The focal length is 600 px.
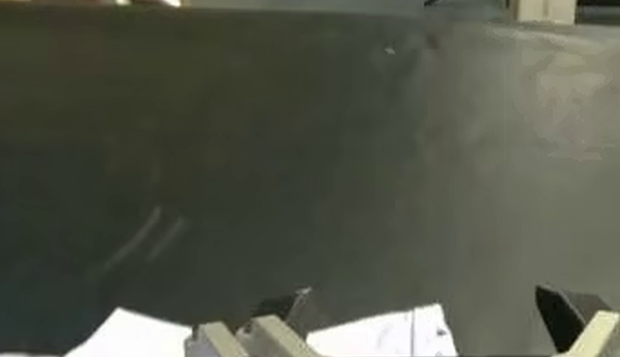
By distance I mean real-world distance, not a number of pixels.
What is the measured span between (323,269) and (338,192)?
0.055m

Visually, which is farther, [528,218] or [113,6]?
[113,6]

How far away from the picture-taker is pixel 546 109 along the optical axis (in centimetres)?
37.3

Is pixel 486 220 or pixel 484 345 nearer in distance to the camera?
pixel 484 345

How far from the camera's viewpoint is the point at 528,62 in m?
0.416

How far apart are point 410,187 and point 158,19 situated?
0.313 metres

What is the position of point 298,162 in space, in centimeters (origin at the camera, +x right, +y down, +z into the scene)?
(-0.6, -1.0, 36.6)

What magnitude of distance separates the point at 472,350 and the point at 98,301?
179 millimetres

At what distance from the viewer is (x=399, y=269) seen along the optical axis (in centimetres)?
29.2

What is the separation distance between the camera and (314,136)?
1.258 ft

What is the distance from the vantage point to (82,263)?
327 mm

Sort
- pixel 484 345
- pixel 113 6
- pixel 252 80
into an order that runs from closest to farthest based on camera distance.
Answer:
pixel 484 345 < pixel 252 80 < pixel 113 6

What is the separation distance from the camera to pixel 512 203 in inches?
12.36

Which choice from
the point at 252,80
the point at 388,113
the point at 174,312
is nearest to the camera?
the point at 174,312

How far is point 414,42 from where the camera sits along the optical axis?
1.505ft

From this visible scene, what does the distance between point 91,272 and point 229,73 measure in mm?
191

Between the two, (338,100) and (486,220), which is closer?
(486,220)

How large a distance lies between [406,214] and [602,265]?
103 mm

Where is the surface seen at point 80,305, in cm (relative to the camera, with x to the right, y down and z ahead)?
(-10.8, 6.0, 30.5)

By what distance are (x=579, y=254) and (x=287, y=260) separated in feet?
0.479

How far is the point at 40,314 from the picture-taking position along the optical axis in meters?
0.306

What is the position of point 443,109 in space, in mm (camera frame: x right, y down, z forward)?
(89, -46, 387)

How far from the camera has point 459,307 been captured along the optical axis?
27.0 centimetres
